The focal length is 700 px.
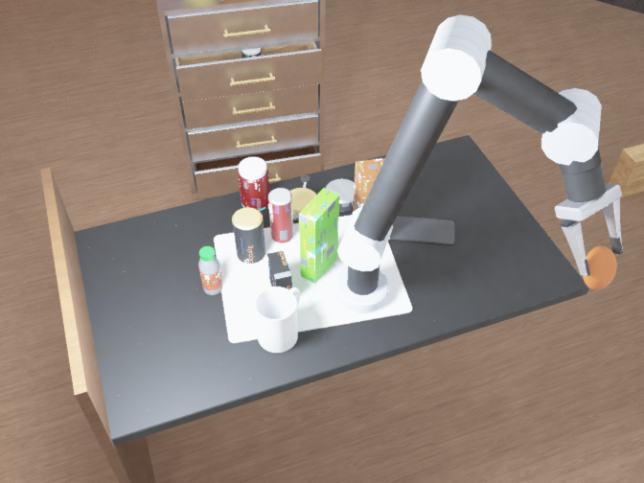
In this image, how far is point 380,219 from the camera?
4.268 feet

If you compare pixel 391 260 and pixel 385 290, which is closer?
pixel 385 290

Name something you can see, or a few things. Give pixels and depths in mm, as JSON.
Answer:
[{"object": "box", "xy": [279, 270], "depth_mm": 1454}, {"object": "phone", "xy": [424, 231], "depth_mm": 1648}, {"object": "can", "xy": [249, 235], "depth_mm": 1511}, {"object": "jar", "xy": [254, 183], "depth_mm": 1626}]

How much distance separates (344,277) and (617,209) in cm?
56.8

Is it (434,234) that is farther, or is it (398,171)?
(434,234)

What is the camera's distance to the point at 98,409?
4.037 feet

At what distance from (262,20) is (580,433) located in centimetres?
168.1

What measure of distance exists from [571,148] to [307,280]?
2.134 ft

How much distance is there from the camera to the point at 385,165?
121.9 centimetres

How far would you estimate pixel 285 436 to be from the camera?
85.01 inches

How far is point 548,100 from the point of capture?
3.587 feet

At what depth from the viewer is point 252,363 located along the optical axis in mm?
1414

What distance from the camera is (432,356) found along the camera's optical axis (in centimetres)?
235.3

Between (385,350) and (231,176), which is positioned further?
(231,176)

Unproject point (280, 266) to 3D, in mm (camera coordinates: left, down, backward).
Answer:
(87, 53, -1461)

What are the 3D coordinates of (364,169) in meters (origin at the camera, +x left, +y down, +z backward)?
(-0.091, -0.155, -1.502)

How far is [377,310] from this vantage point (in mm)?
1497

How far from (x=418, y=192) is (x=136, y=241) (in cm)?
69.2
